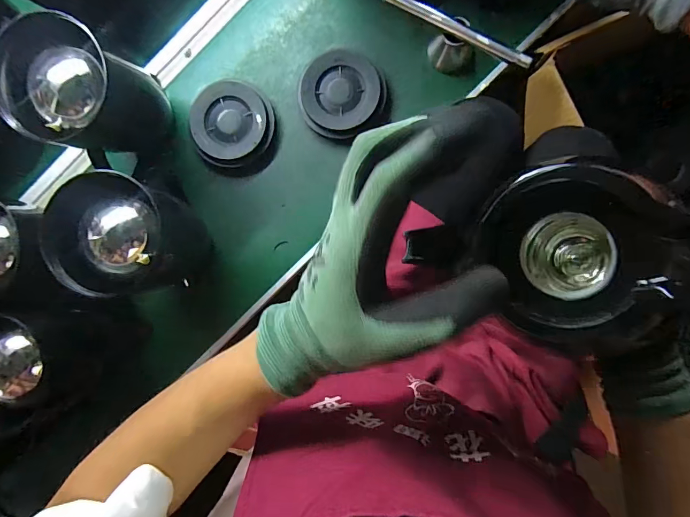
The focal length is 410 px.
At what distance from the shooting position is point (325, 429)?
0.291 meters

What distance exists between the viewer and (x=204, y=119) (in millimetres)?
576

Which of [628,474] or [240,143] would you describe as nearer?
[628,474]

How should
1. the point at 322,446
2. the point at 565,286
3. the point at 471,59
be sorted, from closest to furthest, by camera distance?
the point at 565,286
the point at 322,446
the point at 471,59

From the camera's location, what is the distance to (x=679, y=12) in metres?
0.403

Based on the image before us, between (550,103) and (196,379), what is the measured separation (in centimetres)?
57.1

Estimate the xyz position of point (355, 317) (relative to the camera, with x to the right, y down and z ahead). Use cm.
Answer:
(0.6, 3.0, 20.5)

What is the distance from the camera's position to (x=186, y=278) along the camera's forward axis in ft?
2.035

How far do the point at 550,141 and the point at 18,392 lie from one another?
2.331 ft

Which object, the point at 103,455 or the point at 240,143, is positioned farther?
the point at 240,143

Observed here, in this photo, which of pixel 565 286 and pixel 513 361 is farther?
pixel 513 361

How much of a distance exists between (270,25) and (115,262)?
15.62 inches

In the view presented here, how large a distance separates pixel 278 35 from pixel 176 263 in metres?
0.367

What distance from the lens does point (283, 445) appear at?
0.915ft

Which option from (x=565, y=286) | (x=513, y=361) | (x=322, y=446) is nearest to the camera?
(x=565, y=286)

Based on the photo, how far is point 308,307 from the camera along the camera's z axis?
0.740ft

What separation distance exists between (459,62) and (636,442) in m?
0.483

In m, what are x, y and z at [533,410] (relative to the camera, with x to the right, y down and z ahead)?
(0.208, 0.168, 0.445)

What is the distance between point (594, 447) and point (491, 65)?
19.56 inches

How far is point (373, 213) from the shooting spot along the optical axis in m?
0.187

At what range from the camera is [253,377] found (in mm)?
252

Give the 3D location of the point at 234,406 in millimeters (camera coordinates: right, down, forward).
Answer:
(-68, 91, 254)

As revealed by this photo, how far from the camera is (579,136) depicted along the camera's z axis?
49.8 cm
